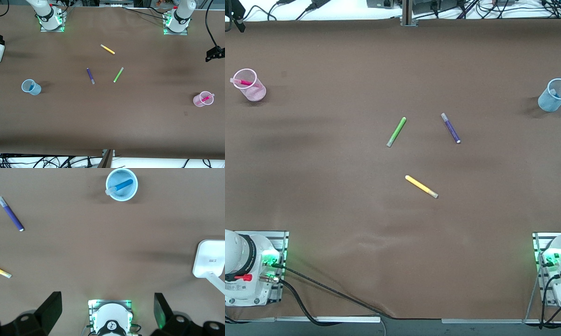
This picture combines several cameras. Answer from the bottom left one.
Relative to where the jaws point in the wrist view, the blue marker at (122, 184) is 19 cm up.
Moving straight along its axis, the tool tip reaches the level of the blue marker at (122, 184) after 34 cm.
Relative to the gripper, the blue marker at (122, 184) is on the right.
